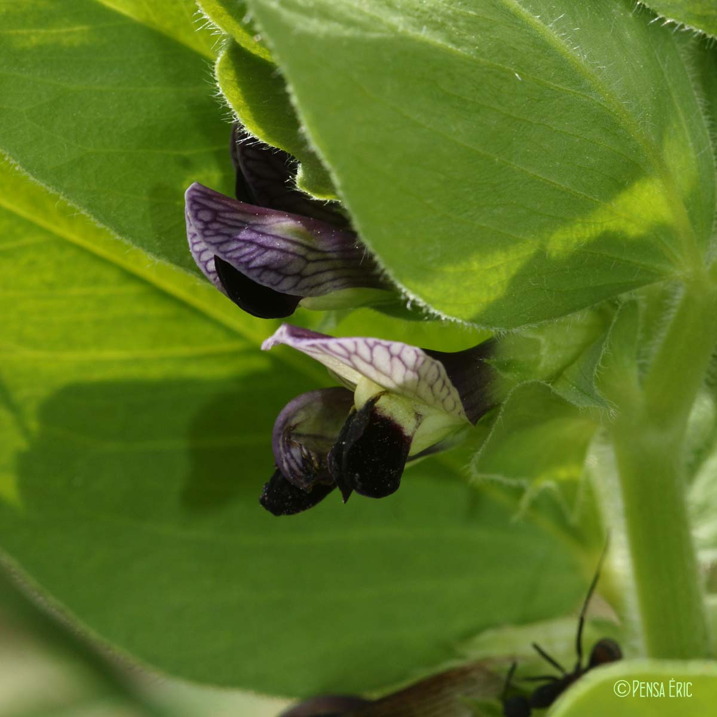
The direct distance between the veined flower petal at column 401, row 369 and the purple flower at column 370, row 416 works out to 0.5 centimeters.
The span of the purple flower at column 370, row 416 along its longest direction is 2.4 centimeters.
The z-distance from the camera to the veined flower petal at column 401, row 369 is 13.3 centimeters.
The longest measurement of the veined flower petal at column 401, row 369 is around 1.9 centimeters.
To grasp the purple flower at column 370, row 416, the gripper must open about 1.4 centimeters.
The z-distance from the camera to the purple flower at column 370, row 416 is 13.5 centimeters.
